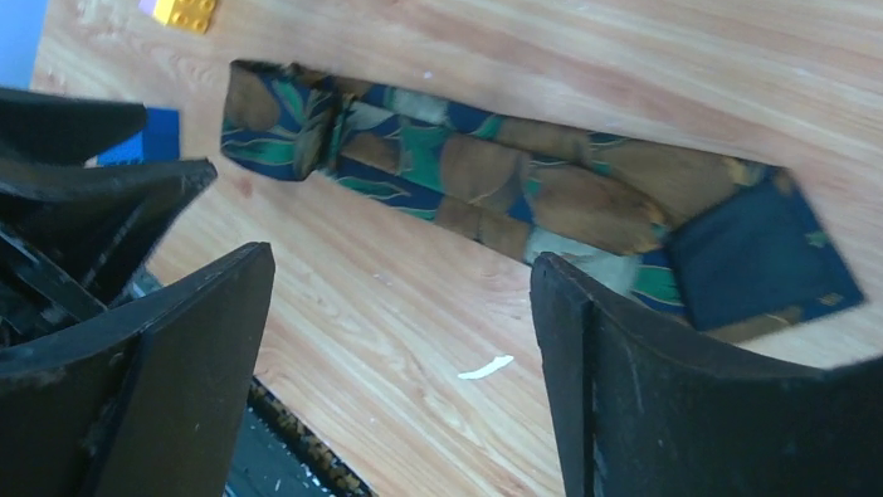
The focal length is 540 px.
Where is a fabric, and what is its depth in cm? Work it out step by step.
Location: (533, 185)
Edge pixels: (222, 135), (849, 275)
Size in the image = √((849 − 222)² + (275 − 135)²) = 642 px
Actual size ≈ 30.2 cm
Depth = focal length × actual size ÷ size in the image = 540 × 30.2 ÷ 642 = 25.4 cm
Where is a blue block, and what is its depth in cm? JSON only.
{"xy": [152, 145], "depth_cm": 40.3}
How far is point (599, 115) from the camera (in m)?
0.252
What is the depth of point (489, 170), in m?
0.265
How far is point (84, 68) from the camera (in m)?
0.498
